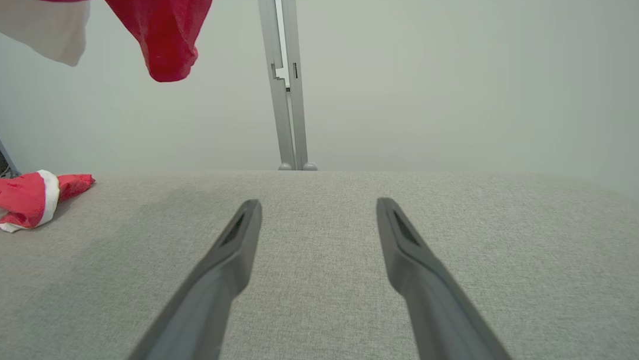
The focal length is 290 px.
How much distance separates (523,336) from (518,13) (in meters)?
0.648

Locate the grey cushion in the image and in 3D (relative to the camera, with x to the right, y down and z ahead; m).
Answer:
(520, 257), at (0.191, 0.073, 0.280)

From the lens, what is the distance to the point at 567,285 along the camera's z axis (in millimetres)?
248

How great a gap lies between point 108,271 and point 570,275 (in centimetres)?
43.9

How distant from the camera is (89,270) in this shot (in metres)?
0.285

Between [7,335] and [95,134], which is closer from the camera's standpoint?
[7,335]

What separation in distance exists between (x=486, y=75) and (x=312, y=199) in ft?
1.749

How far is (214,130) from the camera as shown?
795mm

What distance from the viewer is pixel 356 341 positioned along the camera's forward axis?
0.212 meters

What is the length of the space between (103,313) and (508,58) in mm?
810

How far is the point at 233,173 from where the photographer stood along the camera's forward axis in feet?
1.588

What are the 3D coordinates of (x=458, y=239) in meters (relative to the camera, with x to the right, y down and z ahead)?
(0.143, 0.062, 0.303)

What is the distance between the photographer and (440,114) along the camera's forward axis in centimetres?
70.7

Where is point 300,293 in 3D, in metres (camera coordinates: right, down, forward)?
(-0.016, 0.098, 0.250)

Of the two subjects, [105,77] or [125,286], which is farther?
[105,77]

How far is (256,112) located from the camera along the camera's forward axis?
758 mm

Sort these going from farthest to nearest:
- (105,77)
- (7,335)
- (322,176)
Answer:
(105,77), (322,176), (7,335)

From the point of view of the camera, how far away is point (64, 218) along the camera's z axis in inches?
14.86
